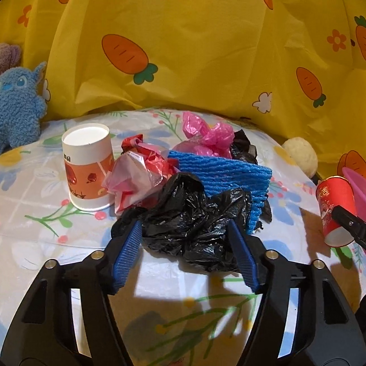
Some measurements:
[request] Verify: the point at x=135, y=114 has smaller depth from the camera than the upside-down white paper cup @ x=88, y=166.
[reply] No.
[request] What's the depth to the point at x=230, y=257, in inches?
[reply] 4.7
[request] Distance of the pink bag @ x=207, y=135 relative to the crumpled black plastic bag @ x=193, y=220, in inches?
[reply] 4.6
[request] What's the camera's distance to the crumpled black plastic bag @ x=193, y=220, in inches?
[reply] 4.8
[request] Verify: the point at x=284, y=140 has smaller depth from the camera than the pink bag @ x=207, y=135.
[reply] No.
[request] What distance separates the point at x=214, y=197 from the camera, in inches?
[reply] 5.1
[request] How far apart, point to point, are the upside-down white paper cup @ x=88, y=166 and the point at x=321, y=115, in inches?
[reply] 28.0
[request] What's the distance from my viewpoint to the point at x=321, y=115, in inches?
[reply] 17.4
